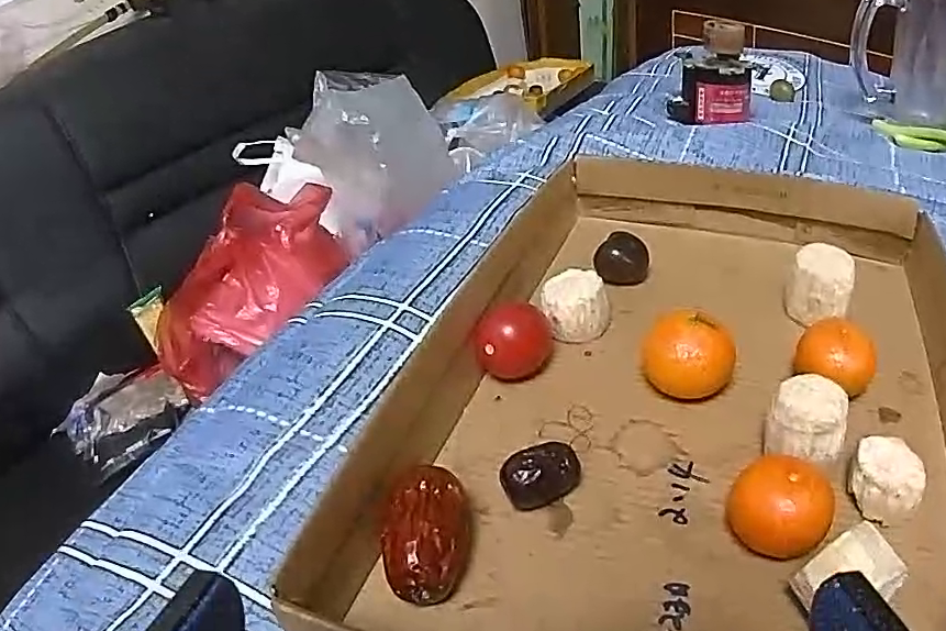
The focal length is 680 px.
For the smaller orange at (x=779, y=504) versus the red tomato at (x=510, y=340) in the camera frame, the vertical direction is down.
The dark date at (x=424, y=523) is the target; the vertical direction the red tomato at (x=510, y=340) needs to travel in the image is down.
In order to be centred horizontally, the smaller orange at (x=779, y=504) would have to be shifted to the left.
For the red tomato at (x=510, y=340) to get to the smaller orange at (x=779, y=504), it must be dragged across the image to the right.
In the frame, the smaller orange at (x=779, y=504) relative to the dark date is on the right.
